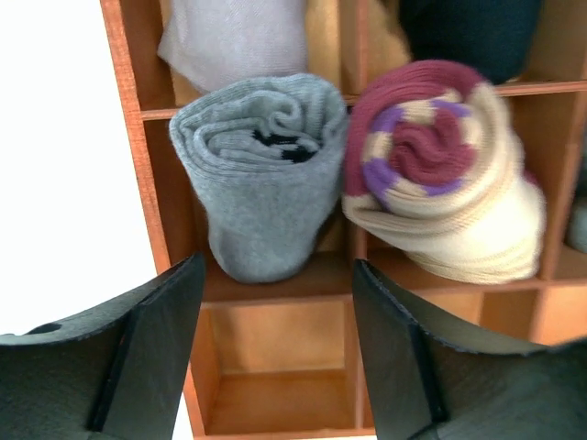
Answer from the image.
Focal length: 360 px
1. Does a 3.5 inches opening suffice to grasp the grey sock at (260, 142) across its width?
yes
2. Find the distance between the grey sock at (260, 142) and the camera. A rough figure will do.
around 5 inches
